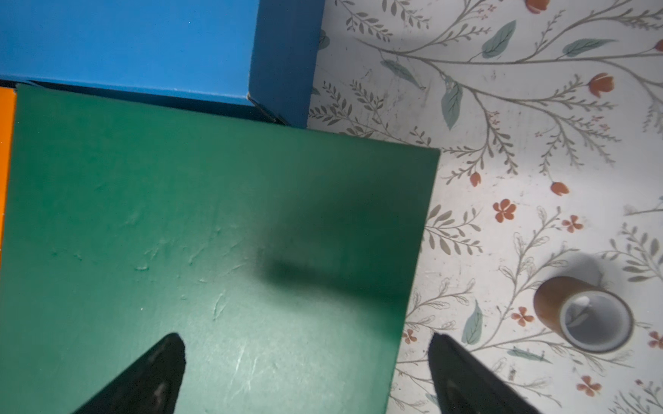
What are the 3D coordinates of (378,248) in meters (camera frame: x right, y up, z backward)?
(0.020, -0.017, -0.117)

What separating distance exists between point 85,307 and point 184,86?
0.445 ft

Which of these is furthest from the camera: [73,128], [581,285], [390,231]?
[581,285]

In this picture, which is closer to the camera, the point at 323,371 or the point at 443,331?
the point at 323,371

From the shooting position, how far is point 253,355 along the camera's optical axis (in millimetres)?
126

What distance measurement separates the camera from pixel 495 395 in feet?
0.246

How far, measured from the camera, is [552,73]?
210 mm

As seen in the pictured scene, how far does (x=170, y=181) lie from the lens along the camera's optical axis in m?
0.131

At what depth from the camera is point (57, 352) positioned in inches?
5.68

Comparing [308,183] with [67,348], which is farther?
[67,348]

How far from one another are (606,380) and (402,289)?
0.712 ft

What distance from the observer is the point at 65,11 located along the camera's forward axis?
0.446 ft

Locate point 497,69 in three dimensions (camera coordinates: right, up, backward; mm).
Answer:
(132, 103, -215)

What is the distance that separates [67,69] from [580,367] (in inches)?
15.87

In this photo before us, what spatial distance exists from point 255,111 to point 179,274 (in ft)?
0.308

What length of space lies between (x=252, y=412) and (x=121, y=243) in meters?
0.112

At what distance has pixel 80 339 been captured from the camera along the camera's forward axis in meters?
0.141

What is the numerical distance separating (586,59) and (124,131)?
1.059 ft

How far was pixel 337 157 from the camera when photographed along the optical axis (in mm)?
117

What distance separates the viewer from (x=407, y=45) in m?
0.224

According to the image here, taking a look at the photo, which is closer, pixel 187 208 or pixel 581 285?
pixel 187 208

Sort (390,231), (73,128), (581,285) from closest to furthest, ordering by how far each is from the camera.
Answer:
1. (390,231)
2. (73,128)
3. (581,285)

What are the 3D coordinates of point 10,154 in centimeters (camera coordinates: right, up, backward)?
(-20.9, 3.2, -14.7)
